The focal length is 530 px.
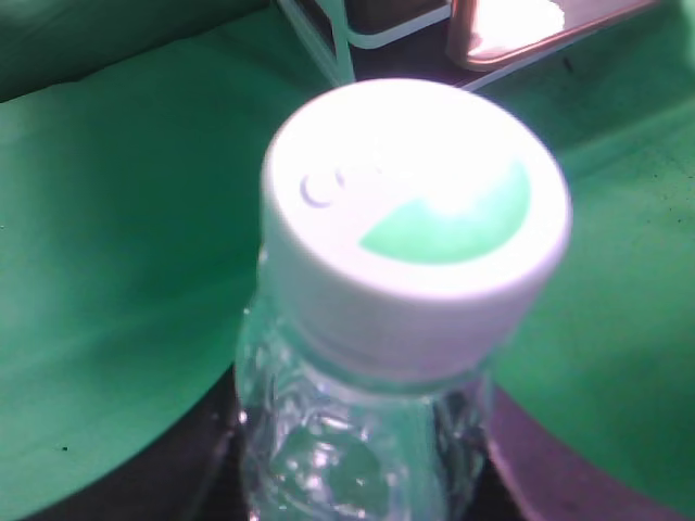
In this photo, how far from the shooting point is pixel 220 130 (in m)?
0.51

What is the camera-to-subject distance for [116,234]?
46.0 cm

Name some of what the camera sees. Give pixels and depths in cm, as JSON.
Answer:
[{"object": "green table", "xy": [119, 270], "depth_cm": 44.1}]

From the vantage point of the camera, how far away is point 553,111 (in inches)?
18.76

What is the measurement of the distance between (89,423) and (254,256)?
167 mm

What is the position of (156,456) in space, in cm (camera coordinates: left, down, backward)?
(2.6, 2.9, -7.3)

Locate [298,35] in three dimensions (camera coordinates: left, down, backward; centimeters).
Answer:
(5.2, -22.0, -56.8)

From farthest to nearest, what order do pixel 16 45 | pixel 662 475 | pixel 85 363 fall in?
1. pixel 16 45
2. pixel 85 363
3. pixel 662 475

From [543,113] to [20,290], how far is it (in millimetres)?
469

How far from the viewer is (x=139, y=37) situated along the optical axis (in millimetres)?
565

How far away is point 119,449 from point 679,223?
0.44m

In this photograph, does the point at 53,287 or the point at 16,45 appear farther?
the point at 16,45

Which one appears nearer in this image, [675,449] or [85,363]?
[675,449]

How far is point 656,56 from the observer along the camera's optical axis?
49.4 centimetres

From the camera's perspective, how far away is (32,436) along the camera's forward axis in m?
0.38

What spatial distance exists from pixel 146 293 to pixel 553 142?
14.20 inches

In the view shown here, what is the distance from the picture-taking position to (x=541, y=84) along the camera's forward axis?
495 millimetres

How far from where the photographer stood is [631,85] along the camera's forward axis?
480mm
